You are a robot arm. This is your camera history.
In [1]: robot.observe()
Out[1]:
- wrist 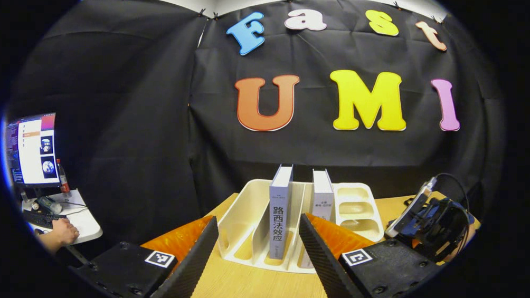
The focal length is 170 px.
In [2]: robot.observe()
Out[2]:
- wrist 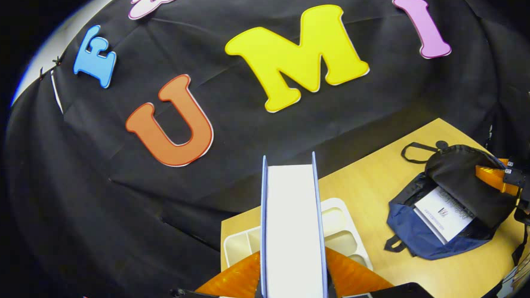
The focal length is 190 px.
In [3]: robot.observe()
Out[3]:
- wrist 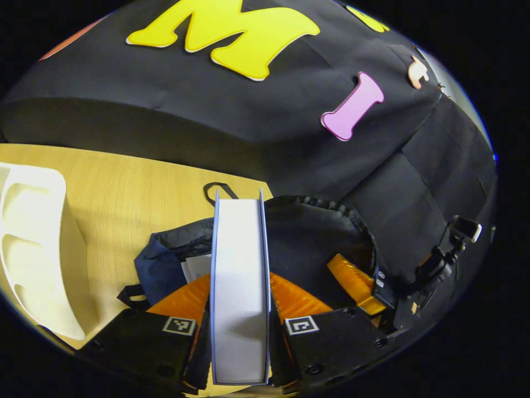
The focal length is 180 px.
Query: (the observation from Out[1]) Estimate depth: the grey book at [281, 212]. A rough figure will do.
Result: 279 millimetres.
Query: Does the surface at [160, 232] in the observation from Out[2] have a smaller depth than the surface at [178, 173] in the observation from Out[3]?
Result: No.
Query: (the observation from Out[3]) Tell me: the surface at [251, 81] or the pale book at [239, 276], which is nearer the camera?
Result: The pale book at [239, 276].
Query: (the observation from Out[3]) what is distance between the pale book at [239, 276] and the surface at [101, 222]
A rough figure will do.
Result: 313 millimetres.
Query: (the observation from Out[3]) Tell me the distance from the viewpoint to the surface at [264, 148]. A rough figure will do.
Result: 538 millimetres.
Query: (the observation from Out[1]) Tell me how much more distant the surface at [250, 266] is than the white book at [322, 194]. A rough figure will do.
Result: 67 millimetres.
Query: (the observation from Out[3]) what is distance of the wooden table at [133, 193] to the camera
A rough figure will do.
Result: 317 millimetres.
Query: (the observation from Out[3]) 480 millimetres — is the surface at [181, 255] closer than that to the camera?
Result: Yes.
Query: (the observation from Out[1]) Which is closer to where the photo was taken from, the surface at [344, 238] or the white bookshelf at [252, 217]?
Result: The surface at [344, 238].
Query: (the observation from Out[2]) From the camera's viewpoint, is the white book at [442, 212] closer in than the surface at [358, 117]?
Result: Yes.
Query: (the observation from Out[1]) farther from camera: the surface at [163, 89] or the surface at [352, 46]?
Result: The surface at [163, 89].
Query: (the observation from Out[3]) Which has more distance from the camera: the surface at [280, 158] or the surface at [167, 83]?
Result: The surface at [280, 158].
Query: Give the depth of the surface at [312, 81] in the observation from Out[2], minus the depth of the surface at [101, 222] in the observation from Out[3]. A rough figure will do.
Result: 273 millimetres.
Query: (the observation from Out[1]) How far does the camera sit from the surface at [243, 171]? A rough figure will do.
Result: 749 millimetres.
